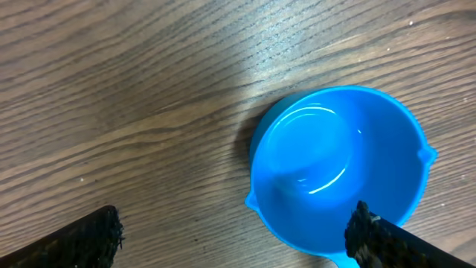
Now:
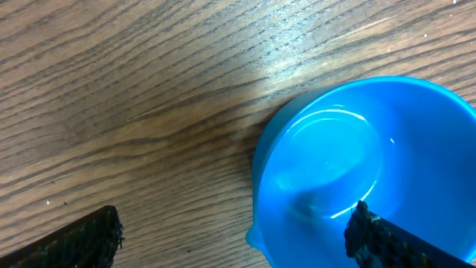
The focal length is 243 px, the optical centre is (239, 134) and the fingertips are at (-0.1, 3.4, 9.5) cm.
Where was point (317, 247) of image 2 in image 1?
[298, 214]
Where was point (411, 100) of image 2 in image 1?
[372, 105]
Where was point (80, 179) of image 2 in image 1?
[109, 160]
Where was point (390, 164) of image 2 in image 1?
[358, 151]
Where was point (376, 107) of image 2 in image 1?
[348, 107]
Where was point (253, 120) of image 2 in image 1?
[251, 115]
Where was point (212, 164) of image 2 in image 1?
[217, 149]
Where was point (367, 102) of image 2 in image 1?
[341, 102]
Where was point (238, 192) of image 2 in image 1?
[237, 172]
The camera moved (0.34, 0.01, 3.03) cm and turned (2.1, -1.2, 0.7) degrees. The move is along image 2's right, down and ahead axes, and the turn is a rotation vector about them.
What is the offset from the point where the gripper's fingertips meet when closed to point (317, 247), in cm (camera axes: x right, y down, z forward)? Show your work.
In image 1: (298, 214)
Lens distortion: small
Without the rotation = (298, 214) rotated by (-2.1, 1.2, -0.7) degrees = (305, 224)
Disparity in y = 224 - 247 = -23 px
Pixels from centre = 224 - 134 = 90 px
Depth = (focal length · move down - pixels from centre · move ahead) / disparity = (243 · 0.01 - 90 · 3.03) / (-23) = (2.43 - 272.7) / (-23) = -270.27 / (-23) = 11.8 cm
Right of the camera = (x - centre x) · depth / focal length = (317 - 239) · 11.8 / 243 = 3.8 cm
Down from the camera = (y - centre y) · depth / focal length = (247 - 134) · 11.8 / 243 = 5.5 cm
Offset = (right, down, depth) - fingertips = (3.8, 5.5, 11.8) - (-0.1, 3.4, 9.5) = (3.9, 2.1, 2.3) cm
Between the fingers? no
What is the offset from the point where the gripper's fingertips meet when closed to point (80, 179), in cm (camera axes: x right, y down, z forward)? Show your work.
In image 1: (109, 160)
Lens distortion: small
Without the rotation = (109, 160) rotated by (-2.1, 1.2, -0.7) degrees = (115, 170)
Disparity in x = 115 - 80 = 35 px
Pixels from centre = 115 - 239 = -124 px
Depth = (focal length · move right - pixels from centre · move ahead) / disparity = (243 · 0.34 - (-124) · 3.03) / 35 = (82.62 - (-375.72)) / 35 = 458.34 / 35 = 13.1 cm
Right of the camera = (x - centre x) · depth / focal length = (80 - 239) · 13.1 / 243 = -8.6 cm
Down from the camera = (y - centre y) · depth / focal length = (179 - 134) · 13.1 / 243 = 2.4 cm
Offset = (right, down, depth) - fingertips = (-8.6, 2.4, 13.1) - (-0.1, 3.4, 9.5) = (-8.5, -1.0, 3.6) cm
Between the fingers? no
